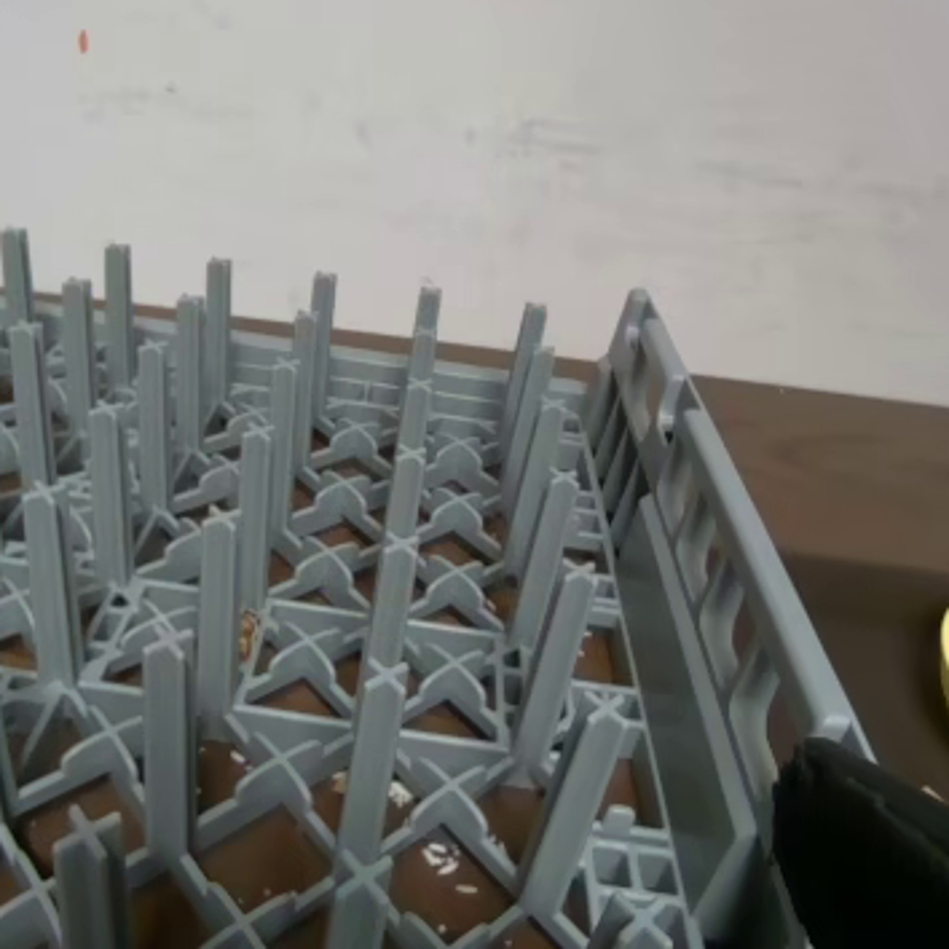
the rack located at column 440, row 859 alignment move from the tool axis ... Right by 1.9 cm / down by 15.0 cm.
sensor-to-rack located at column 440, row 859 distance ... 26.4 cm.
